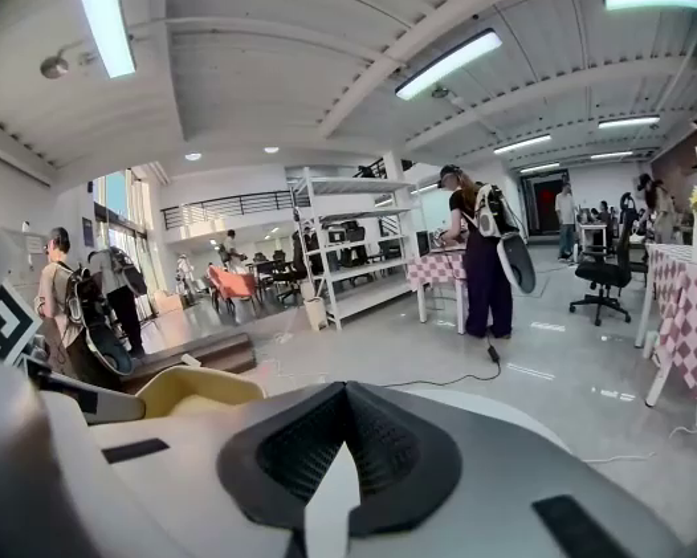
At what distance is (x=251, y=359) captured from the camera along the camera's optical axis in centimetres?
180.3

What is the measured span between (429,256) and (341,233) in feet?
3.789

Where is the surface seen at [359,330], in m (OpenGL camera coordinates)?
(0.129, -0.594, -2.243)

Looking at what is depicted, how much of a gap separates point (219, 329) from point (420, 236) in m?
2.642

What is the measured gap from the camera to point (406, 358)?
1.547 metres

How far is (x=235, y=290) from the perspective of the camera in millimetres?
2955

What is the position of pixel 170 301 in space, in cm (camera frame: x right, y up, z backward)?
(-467.5, -52.2, -423.6)

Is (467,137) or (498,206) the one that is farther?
(467,137)

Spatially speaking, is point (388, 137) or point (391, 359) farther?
point (388, 137)

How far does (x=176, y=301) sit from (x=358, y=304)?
196.67 inches

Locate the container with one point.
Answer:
(195,387)

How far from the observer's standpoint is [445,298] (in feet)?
8.803

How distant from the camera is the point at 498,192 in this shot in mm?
1254

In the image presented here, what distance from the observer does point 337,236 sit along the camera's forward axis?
249.3 centimetres

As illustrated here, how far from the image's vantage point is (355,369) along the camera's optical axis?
5.033ft

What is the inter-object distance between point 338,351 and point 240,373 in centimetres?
101.0

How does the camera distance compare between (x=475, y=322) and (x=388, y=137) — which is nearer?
(x=475, y=322)

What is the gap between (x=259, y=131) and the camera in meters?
2.332
